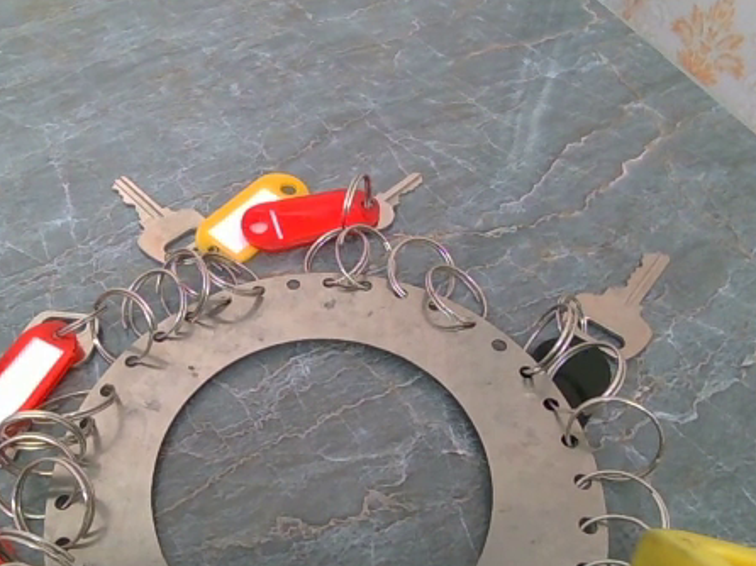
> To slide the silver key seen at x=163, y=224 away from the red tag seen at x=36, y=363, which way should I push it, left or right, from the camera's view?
Right.
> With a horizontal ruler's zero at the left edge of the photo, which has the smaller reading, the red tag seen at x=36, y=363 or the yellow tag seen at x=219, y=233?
The red tag.
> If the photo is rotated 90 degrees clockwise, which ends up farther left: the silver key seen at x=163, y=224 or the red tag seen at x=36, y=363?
The red tag.
